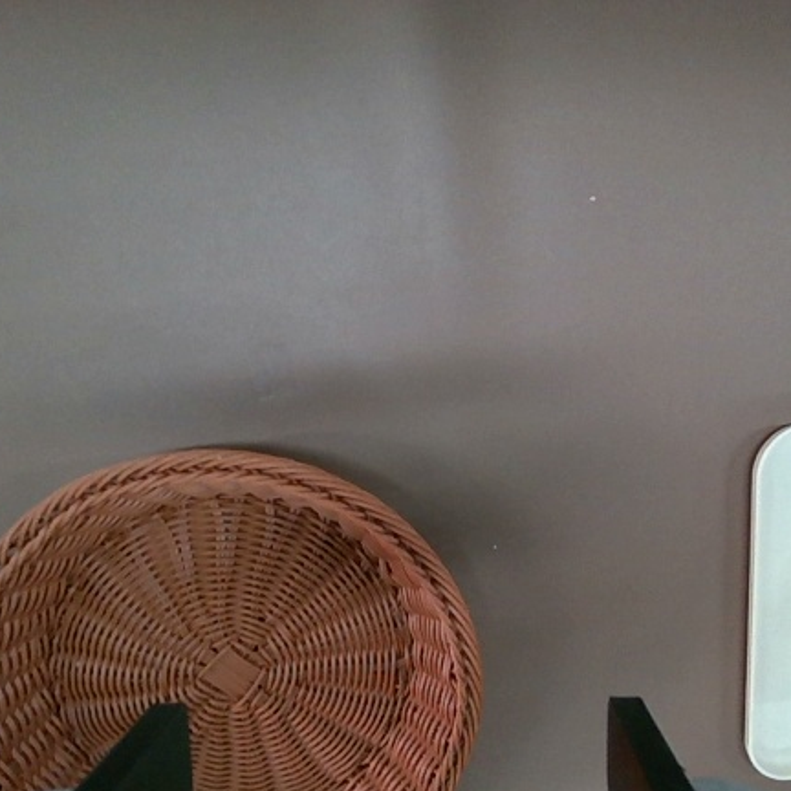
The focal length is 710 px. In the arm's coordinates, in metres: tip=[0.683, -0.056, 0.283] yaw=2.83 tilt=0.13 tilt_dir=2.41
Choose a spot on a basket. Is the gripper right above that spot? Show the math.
Basket: pixel (244, 586)
Spot straight below the gripper: (367, 435)
Gap right in the image ≈ -0.079 m
Gap up in the image ≈ -0.090 m
Image right, in the arm's axes = (cos(yaw), sin(yaw)) = (cos(2.83), sin(2.83)) = (-0.952, 0.307)
Image up, in the arm's axes = (-sin(yaw), cos(yaw)) = (-0.307, -0.952)
Move = gap right × image right + gap up × image up = -0.079 × (-0.952, 0.307) + (-0.090) × (-0.307, -0.952) = (0.103, 0.061) m
Goal = tip + move = (0.683, -0.056) + (0.103, 0.061) = (0.786, 0.005) m
Distance to move = √(0.103² + 0.061²) = 0.120 m
Lined up (within 0.02 m)? 0.120 ≥ 0.02, so no
